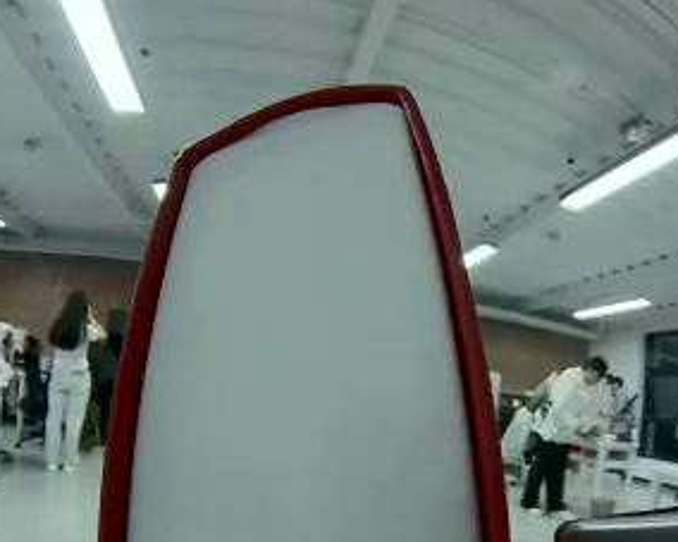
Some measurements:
the spot at (75,318) distance from viewpoint: 2.73 metres.
Euclidean the spot at (75,318)–the spot at (13,416): 2.20 metres.
the spot at (134,249) depth: 4.72 metres.
the spot at (192,108) distance from lens: 2.58 metres.
the spot at (13,416) camera range: 3.28 metres.
the spot at (609,337) depth (from camera): 5.16 metres.
depth reading for the spot at (464,137): 2.61 metres.
range to the spot at (392,48): 2.00 metres.
